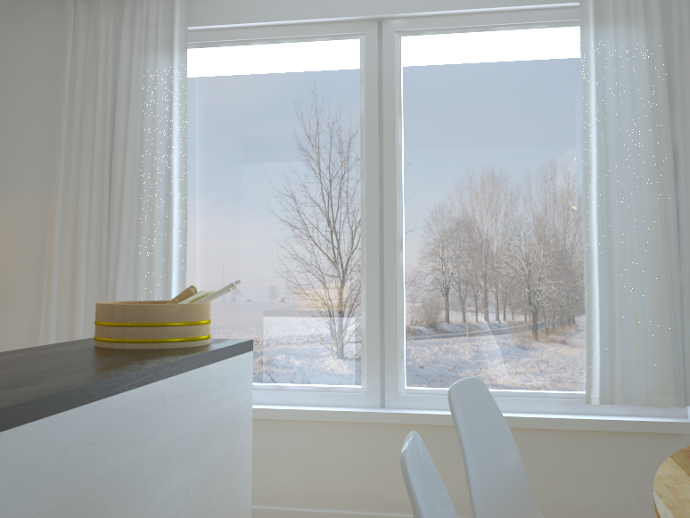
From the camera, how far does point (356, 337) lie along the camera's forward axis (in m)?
3.92

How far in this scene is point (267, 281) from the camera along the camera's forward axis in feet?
13.1

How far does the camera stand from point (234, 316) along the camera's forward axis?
4029 millimetres

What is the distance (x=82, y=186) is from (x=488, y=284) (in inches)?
82.6

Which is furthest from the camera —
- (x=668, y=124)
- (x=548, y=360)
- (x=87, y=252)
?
(x=87, y=252)

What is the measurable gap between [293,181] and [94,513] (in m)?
2.48

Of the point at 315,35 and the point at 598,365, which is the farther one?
the point at 315,35

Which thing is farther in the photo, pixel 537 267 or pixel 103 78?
pixel 103 78

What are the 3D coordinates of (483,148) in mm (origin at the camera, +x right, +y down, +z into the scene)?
(676, -539, 3827)

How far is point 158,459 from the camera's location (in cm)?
203

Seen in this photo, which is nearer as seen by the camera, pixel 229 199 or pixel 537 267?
pixel 537 267

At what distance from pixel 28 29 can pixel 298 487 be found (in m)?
2.78

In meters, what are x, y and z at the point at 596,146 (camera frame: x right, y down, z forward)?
(1.14, -0.51, 3.57)

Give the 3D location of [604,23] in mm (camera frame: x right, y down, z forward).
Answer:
(1212, -1095, 3615)

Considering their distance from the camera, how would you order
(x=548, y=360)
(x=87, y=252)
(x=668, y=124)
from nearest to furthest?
(x=668, y=124) → (x=548, y=360) → (x=87, y=252)

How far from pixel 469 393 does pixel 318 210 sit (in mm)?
1945

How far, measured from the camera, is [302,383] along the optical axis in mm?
3960

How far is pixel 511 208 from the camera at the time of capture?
380 centimetres

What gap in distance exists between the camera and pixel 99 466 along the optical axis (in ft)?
5.67

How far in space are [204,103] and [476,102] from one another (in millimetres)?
1407

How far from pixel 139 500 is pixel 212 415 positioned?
52 cm

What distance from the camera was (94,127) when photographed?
158 inches

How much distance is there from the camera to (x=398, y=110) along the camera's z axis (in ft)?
12.8
